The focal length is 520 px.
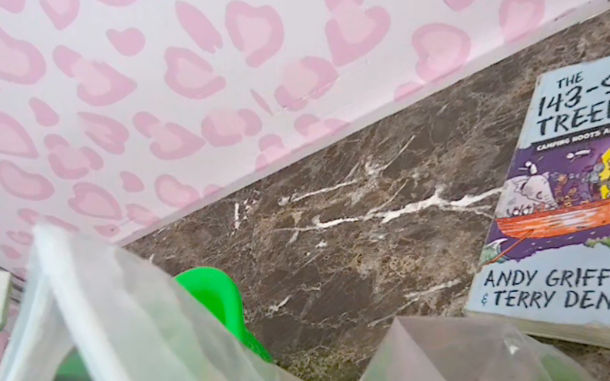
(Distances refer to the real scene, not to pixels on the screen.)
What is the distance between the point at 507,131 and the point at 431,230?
0.328ft

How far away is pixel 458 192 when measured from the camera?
1.422 ft

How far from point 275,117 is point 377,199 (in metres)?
0.182

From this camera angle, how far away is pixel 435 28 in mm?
522

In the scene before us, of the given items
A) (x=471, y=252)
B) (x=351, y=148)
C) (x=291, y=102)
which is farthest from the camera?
(x=291, y=102)

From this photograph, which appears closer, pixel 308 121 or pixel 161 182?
pixel 308 121

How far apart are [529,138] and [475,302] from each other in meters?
0.130

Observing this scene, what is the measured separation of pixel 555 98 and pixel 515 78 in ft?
0.241

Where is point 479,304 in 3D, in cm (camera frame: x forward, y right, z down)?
(34.1, 12.0, 7.4)

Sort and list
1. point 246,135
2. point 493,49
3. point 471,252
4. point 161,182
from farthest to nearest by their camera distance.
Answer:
1. point 161,182
2. point 246,135
3. point 493,49
4. point 471,252

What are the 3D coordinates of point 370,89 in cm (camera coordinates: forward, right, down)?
(57.6, 7.2, -9.6)

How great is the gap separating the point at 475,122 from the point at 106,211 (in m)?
0.528

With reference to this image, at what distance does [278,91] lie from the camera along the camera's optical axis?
0.589m

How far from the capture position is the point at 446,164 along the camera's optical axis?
460mm

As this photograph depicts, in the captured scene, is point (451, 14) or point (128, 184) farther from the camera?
point (128, 184)

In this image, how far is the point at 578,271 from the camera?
0.309 m

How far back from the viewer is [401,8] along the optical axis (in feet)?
1.682

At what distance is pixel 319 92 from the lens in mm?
584

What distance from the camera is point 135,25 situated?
55.3 cm

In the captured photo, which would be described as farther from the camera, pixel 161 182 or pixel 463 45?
pixel 161 182

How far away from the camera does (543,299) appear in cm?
31.3

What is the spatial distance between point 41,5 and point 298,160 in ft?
0.934

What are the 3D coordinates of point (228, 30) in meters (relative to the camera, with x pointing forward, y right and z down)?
(0.546, -0.073, -0.141)
